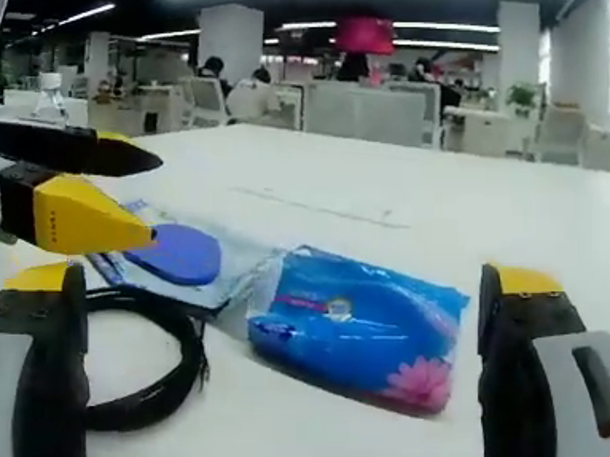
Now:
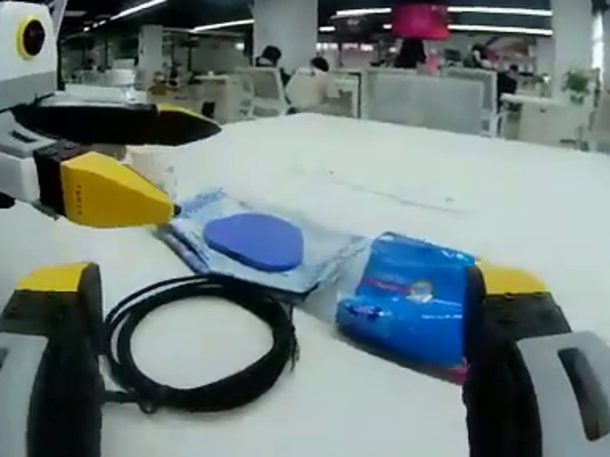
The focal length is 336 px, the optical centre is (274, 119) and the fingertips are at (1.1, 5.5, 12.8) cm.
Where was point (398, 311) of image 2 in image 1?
[314, 330]
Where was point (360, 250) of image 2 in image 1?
[275, 265]
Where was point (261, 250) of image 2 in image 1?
[177, 263]
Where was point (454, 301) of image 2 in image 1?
[375, 321]
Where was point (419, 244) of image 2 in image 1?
[336, 259]
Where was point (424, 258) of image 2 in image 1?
[342, 274]
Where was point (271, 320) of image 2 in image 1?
[180, 336]
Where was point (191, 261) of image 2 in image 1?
[107, 273]
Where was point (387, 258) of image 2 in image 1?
[301, 274]
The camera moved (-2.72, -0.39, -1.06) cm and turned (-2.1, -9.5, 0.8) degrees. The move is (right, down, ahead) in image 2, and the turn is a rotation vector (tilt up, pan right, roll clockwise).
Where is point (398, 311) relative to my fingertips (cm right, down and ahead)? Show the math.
In image 1: (314, 330)
Lens distortion: too large to triangulate
Depth ≈ 18.6 cm
Right of the camera ≈ 8.3 cm
Down from the camera ≈ 12.8 cm
Offset = (right, down, depth) - fingertips = (8.3, 12.8, 18.6) - (1.1, 5.5, 12.8) = (7.2, 7.3, 5.8) cm
Between the fingers? no
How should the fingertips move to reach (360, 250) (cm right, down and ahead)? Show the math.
In image 1: (275, 265)
Lens distortion: too large to triangulate
Depth ≈ 28.4 cm
Right of the camera ≈ 7.9 cm
Down from the camera ≈ 12.1 cm
Offset = (right, down, depth) - fingertips = (7.9, 12.1, 28.4) - (1.1, 5.5, 12.8) = (6.8, 6.6, 15.6) cm
Between the fingers? no
